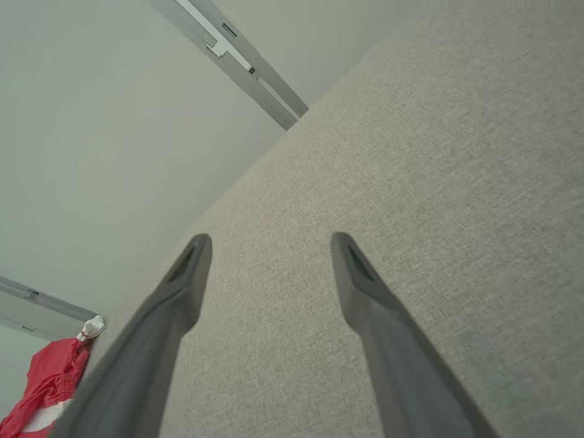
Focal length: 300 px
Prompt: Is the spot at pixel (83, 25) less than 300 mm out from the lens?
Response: No

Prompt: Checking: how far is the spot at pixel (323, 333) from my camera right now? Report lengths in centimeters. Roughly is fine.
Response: Maybe 19 cm.

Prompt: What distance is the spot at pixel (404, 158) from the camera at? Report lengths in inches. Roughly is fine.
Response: It's roughly 9 in from the lens.

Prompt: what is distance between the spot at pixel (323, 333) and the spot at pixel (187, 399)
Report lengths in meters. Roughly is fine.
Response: The distance is about 0.15 m.

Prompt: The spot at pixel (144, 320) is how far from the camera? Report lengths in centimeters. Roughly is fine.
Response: Depth: 7 cm.

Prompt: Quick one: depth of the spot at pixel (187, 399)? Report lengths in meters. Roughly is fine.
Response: Somewhere near 0.25 m.

